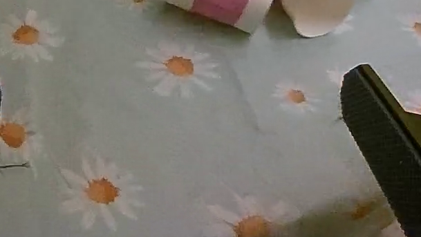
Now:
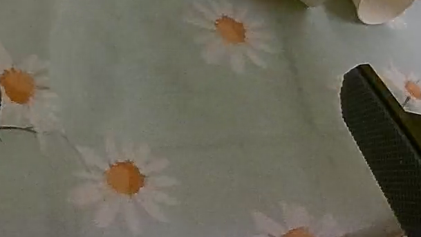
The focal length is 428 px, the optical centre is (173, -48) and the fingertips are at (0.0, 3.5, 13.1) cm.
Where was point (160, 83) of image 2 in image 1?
[122, 116]
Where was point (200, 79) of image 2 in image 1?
[155, 108]
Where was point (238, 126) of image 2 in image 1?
[191, 140]
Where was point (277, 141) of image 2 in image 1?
[228, 147]
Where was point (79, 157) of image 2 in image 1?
[64, 179]
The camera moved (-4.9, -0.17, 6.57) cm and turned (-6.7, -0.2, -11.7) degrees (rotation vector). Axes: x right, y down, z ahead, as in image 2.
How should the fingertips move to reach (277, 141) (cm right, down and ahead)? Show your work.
In image 1: (228, 147)
Lens distortion: too large to triangulate
Estimated depth ≈ 23.6 cm
Right of the camera ≈ 6.3 cm
Down from the camera ≈ 11.5 cm
From the fingertips = (right, down, depth) − fingertips = (6.3, 11.5, 23.6) − (0.0, 3.5, 13.1) = (6.3, 8.0, 10.5) cm
Between the fingers? no
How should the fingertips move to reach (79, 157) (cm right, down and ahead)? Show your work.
In image 1: (64, 179)
Lens distortion: too large to triangulate
Estimated depth ≈ 19.3 cm
Right of the camera ≈ -4.7 cm
Down from the camera ≈ 10.3 cm
From the fingertips = (right, down, depth) − fingertips = (-4.7, 10.3, 19.3) − (0.0, 3.5, 13.1) = (-4.7, 6.8, 6.2) cm
Between the fingers? no
